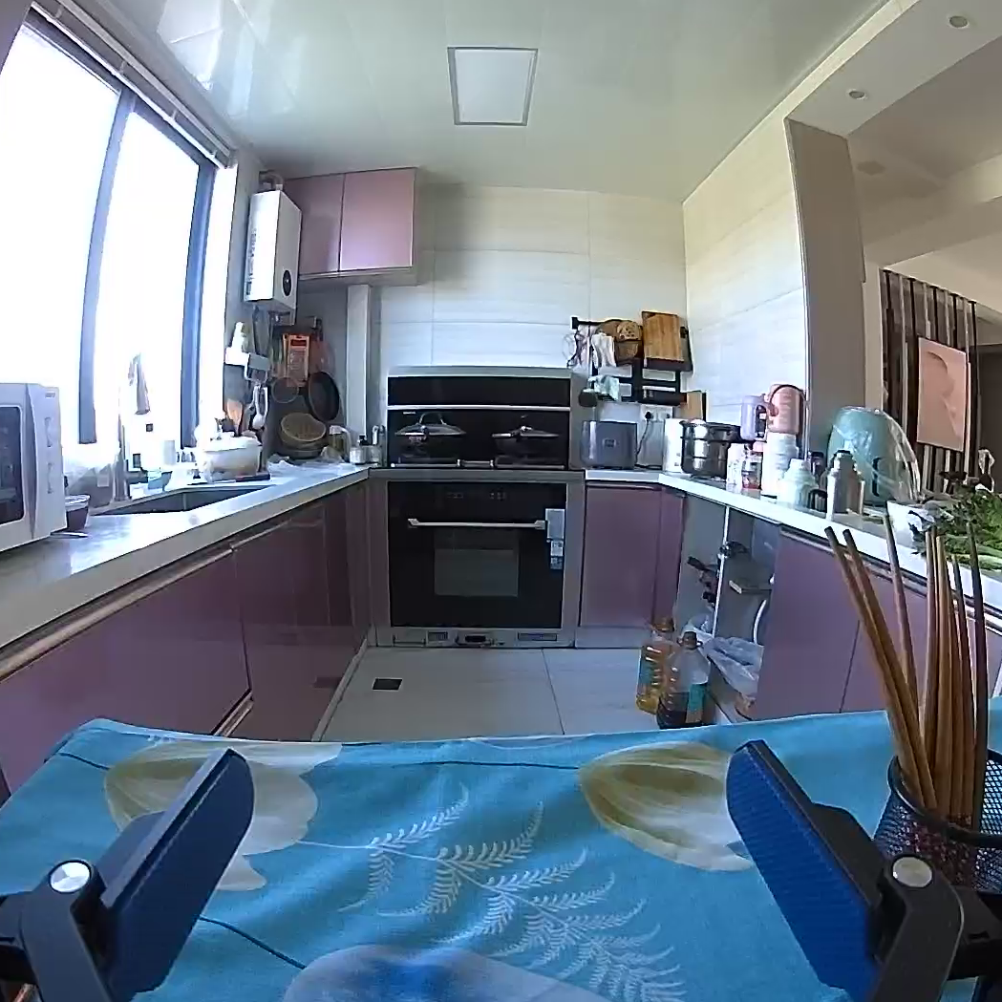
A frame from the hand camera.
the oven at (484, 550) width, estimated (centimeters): 86
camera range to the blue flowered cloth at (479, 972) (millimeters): 222
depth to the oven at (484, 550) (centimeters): 249
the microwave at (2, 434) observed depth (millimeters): 592
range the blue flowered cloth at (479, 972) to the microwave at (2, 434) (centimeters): 86
